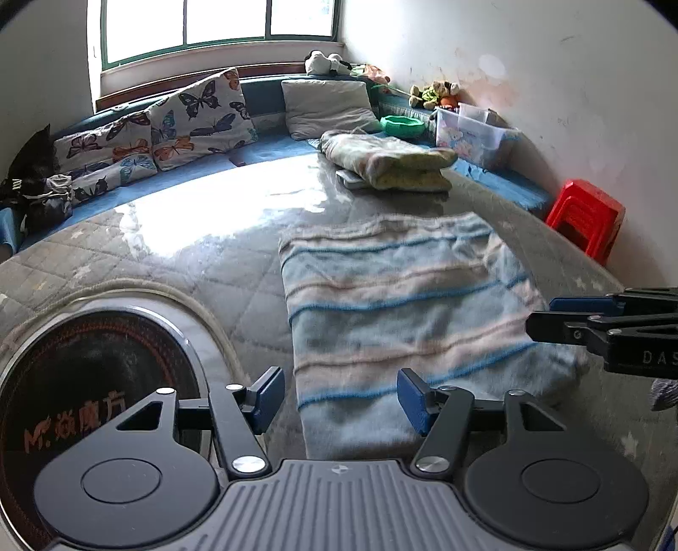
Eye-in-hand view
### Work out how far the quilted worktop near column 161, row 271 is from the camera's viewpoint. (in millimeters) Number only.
274

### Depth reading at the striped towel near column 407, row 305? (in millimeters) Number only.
220

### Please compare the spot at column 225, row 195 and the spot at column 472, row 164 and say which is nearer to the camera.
spot at column 225, row 195

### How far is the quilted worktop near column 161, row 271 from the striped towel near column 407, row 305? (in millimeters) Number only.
233

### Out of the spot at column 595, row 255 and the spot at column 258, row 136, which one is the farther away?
spot at column 258, row 136

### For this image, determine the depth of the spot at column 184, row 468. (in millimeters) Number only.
55

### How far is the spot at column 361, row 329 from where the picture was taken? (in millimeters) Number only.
208

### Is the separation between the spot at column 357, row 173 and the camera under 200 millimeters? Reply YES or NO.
NO

